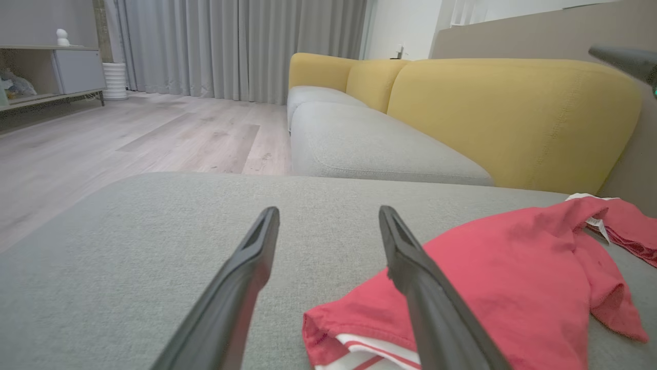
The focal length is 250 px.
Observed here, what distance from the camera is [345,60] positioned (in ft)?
8.625

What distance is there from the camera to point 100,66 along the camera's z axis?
6.876ft

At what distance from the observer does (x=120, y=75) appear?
2.448 meters

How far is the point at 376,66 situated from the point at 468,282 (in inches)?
77.79

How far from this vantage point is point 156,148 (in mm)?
1483

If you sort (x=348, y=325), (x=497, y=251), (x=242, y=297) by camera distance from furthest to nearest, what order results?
(x=497, y=251) > (x=348, y=325) > (x=242, y=297)

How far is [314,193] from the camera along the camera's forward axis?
1.249ft

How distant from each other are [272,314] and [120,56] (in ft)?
13.370

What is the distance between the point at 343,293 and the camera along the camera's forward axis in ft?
0.712

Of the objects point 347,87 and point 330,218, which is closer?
point 330,218

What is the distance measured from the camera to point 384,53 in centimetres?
251.5

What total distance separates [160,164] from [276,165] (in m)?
0.593

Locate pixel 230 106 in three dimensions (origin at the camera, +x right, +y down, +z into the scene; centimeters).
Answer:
(-112.7, -102.7, 287.7)

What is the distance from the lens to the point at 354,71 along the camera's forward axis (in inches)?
94.60

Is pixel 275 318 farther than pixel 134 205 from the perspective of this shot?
No

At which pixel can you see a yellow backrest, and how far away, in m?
[514,113], 0.727 m

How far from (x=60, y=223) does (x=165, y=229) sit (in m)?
0.132

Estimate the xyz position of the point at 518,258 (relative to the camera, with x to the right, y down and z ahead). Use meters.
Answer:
(0.186, 0.062, 0.240)
